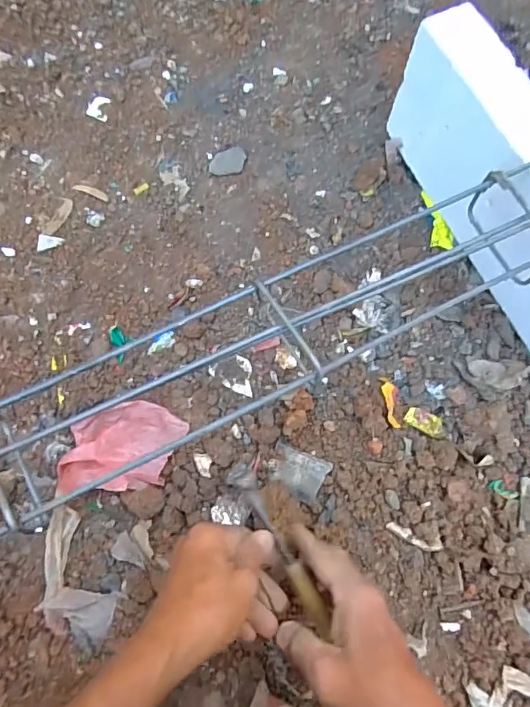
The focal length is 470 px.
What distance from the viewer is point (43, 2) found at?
2.874ft

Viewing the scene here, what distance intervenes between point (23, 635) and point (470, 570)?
540mm

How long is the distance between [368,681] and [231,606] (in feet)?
0.371

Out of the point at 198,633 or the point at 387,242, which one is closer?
the point at 198,633

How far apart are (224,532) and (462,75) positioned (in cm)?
61.7

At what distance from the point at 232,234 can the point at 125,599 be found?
0.531 metres

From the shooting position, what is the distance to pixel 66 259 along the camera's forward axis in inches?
28.53

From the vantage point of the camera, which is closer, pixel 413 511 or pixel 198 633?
pixel 198 633

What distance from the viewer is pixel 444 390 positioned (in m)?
0.642

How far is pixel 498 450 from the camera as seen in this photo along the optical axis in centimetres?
61.8

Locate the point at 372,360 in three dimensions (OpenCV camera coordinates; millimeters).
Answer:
(158, 11, 686)

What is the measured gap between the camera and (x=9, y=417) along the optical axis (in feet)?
2.161

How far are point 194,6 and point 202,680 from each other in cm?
109.2

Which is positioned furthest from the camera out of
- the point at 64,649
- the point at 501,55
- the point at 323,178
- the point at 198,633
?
the point at 323,178

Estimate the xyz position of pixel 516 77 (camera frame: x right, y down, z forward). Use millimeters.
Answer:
(318, -349, 593)

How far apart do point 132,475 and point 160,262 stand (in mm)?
327

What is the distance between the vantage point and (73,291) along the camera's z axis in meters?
0.712

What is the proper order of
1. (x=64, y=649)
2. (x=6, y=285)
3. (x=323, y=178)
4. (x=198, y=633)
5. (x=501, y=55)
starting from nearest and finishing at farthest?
(x=198, y=633) < (x=64, y=649) < (x=501, y=55) < (x=6, y=285) < (x=323, y=178)

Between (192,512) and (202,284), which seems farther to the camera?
(202,284)

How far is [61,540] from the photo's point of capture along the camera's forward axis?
0.576m

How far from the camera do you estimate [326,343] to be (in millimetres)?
707

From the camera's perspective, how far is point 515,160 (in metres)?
0.562

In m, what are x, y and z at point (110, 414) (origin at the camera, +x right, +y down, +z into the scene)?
(-0.205, 0.080, 0.621)
